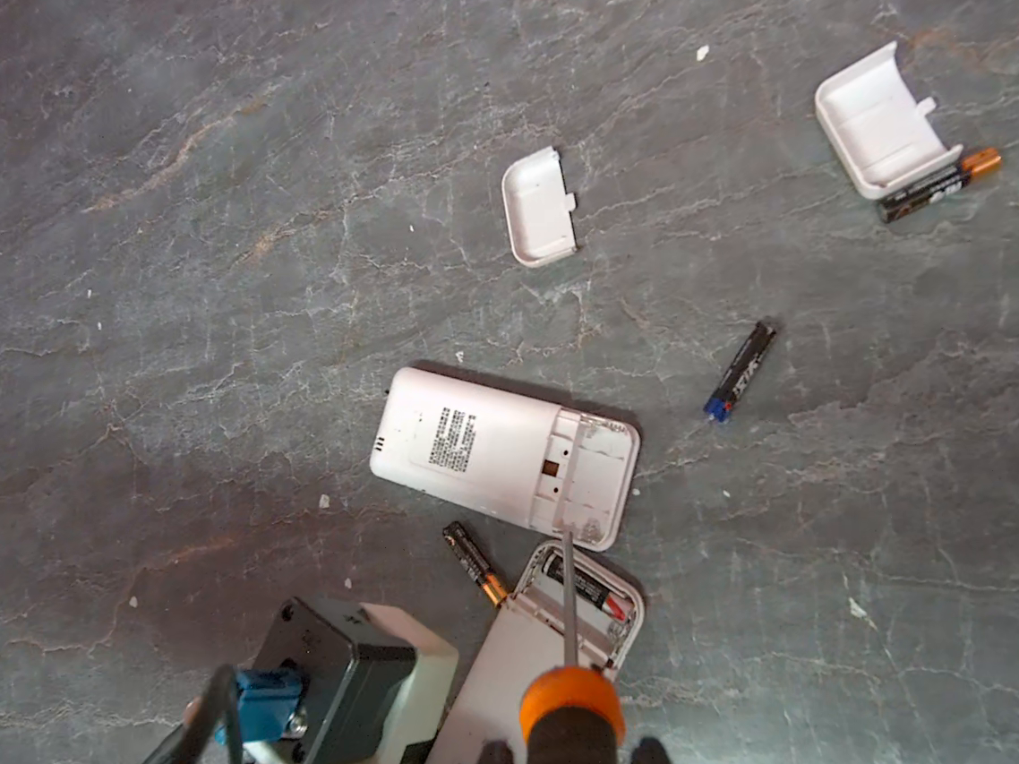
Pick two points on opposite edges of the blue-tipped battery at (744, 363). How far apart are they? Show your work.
Physical size ≈ 4.4 cm
Edges: (712, 419), (768, 324)
Size in pixels = √((768 - 712)² + (419 - 324)²) = 110 px
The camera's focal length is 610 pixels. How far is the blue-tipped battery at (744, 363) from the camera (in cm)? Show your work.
Depth = focal length × physical size / size in pixels = 610 × 4.4 / 110 = 24.4 cm
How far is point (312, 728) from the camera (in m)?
0.145
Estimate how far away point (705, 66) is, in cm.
29.2
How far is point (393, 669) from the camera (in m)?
0.158
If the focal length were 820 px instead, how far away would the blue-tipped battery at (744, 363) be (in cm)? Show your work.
Depth = focal length × physical size / size in pixels = 820 × 4.4 / 110 = 32.8 cm
